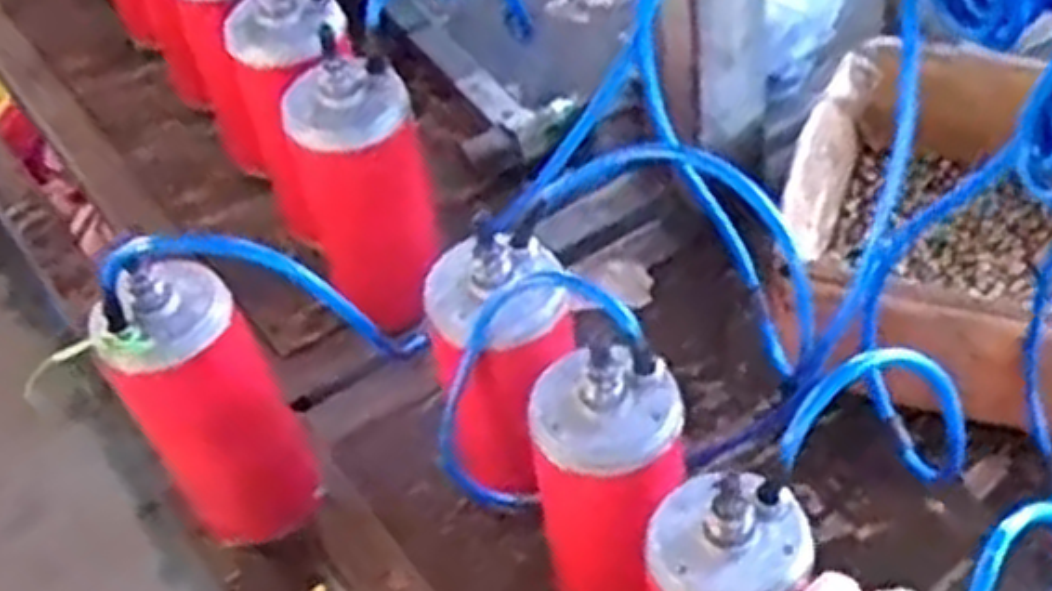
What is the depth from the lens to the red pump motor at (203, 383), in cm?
77.5
